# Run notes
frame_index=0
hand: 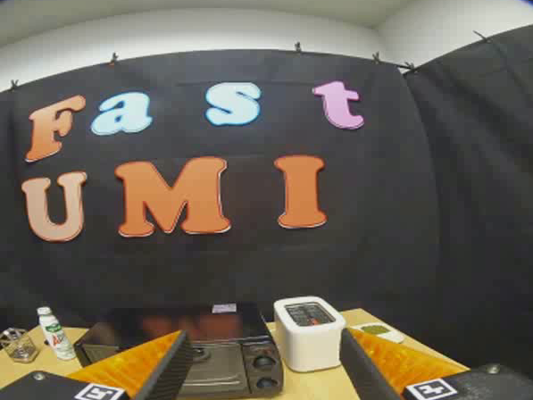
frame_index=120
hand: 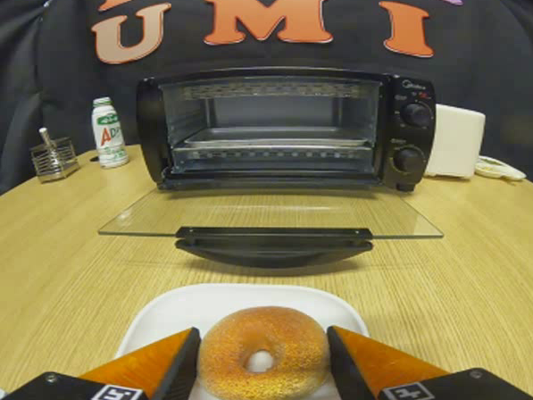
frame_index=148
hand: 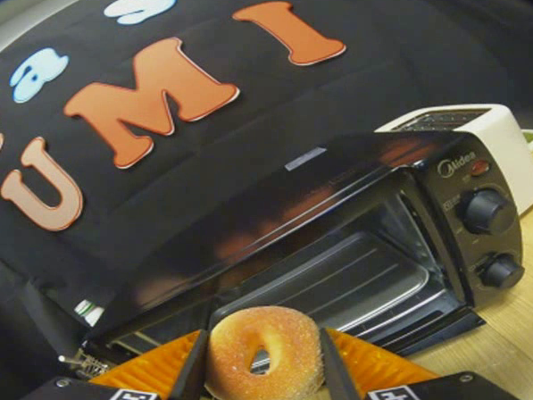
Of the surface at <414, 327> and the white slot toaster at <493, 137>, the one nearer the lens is the surface at <414, 327>.
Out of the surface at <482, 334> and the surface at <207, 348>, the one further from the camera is the surface at <482, 334>.
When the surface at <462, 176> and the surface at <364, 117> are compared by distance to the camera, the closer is the surface at <462, 176>.
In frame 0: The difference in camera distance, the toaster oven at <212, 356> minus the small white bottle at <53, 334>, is -4 in.
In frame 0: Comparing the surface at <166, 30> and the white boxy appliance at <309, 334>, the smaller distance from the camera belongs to the white boxy appliance at <309, 334>.
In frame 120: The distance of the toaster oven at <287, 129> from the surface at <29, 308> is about 18 in.
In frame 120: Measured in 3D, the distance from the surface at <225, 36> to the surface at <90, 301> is 32 in.
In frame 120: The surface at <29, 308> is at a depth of 7 in.
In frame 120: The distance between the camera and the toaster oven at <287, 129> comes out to 19 in.
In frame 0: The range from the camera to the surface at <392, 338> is 26 in.
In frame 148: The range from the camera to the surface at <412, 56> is 23 in.
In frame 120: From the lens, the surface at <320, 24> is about 26 in away.
